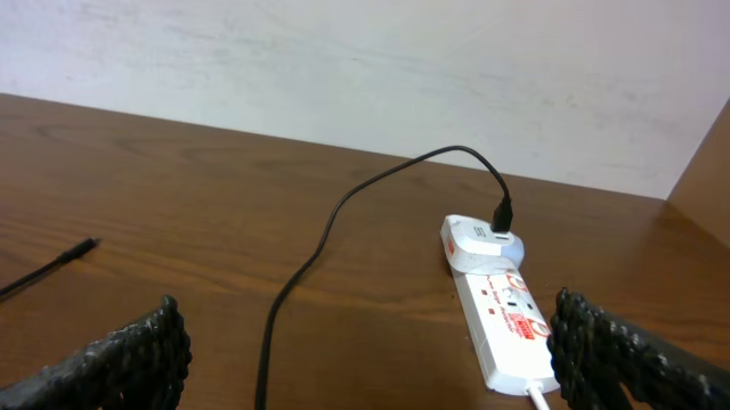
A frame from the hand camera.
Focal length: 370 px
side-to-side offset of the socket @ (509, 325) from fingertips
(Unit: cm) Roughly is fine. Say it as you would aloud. Twelve centimetres right.
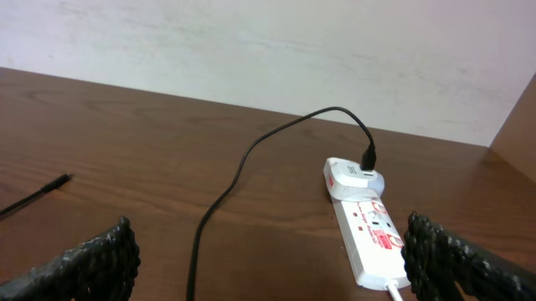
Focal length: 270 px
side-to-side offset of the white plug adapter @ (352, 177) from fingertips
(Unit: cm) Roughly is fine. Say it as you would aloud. Eleven centimetres right.
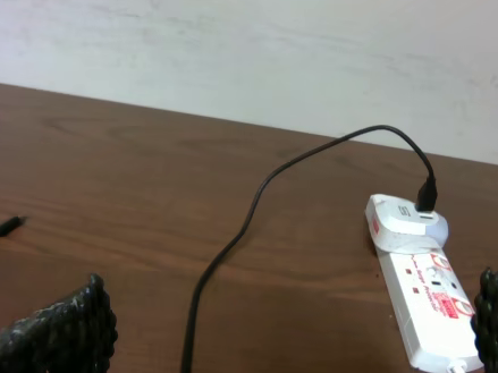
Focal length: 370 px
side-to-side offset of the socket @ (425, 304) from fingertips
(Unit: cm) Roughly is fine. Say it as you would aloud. Eleven centimetres right.
